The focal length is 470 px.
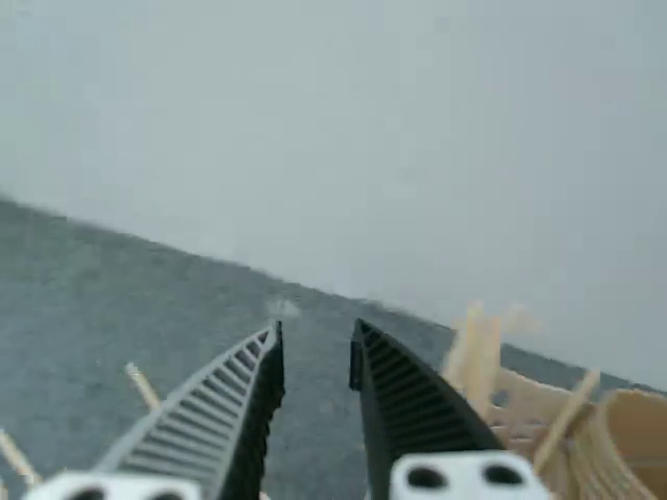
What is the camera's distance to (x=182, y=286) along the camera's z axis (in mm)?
518

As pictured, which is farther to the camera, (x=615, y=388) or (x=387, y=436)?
(x=615, y=388)

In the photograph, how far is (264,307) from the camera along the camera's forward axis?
1.692 feet

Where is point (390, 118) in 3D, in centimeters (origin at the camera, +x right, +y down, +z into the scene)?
(5.6, -12.9, 45.2)

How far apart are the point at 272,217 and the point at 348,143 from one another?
0.126 metres

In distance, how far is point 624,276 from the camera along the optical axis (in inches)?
19.53

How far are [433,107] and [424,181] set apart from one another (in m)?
0.074

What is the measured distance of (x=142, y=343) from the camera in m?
0.442

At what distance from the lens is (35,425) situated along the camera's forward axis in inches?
13.88

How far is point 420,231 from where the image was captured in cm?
51.1

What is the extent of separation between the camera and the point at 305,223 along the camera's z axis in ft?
1.741

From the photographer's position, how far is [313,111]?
0.463 meters

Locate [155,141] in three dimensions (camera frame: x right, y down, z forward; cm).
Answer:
(-19.1, -12.1, 51.2)

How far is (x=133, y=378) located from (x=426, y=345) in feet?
0.987

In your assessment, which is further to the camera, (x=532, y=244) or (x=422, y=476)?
(x=532, y=244)

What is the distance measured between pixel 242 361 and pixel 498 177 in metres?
0.414

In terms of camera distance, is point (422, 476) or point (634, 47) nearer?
point (422, 476)

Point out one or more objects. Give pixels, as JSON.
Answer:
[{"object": "basket", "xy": [552, 418]}]
